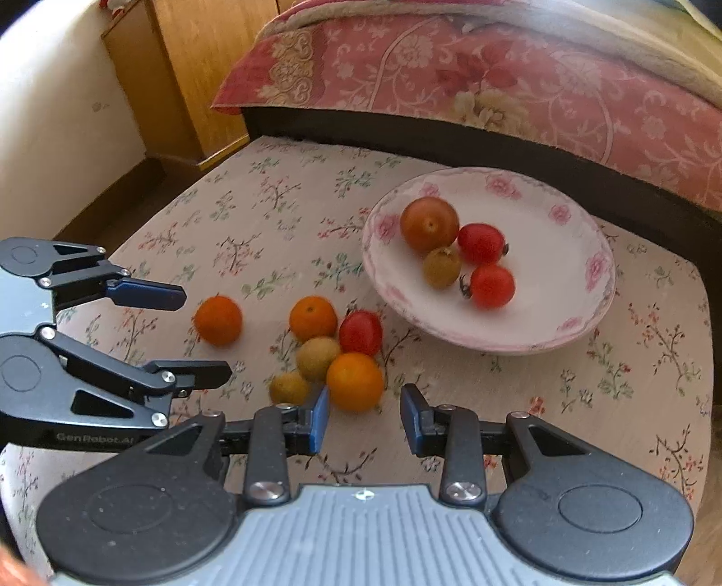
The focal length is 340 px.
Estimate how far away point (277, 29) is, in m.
0.323
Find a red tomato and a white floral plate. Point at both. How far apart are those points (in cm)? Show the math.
Red tomato: pixel (359, 332), depth: about 19.5 cm
White floral plate: pixel (560, 261), depth: about 21.9 cm
Difference across the image: about 15.7 cm
Depth difference = 21.9 - 19.5 = 2.4 cm
Distance = sqrt(difference across the image^2 + depth difference^2) = sqrt(15.7^2 + 2.4^2) = 15.9 cm
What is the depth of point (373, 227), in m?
0.234
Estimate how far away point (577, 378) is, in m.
0.176
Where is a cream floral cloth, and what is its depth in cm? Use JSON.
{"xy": [266, 232], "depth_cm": 29.6}
